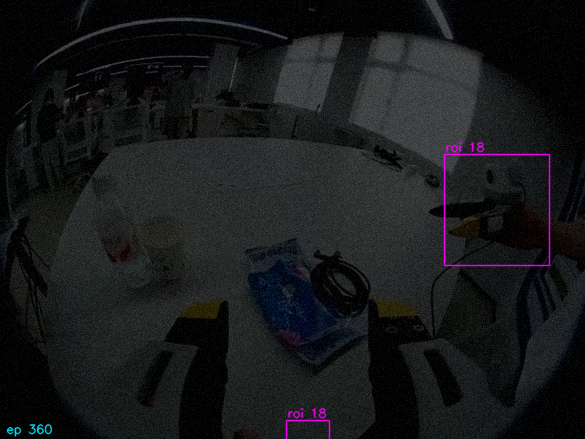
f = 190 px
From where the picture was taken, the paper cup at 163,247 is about 7.5 inches away.
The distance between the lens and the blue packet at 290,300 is 9.8 inches.
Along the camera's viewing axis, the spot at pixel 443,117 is 64.4 inches out.
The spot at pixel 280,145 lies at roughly 40.3 inches from the camera.
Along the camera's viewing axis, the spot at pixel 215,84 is 164.9 inches out.
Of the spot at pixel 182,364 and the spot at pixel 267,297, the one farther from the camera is the spot at pixel 267,297.
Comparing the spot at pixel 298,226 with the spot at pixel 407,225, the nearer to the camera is the spot at pixel 298,226.
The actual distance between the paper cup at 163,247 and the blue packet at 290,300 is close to 7.1 inches.
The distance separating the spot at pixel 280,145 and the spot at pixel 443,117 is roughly 84.9 inches.
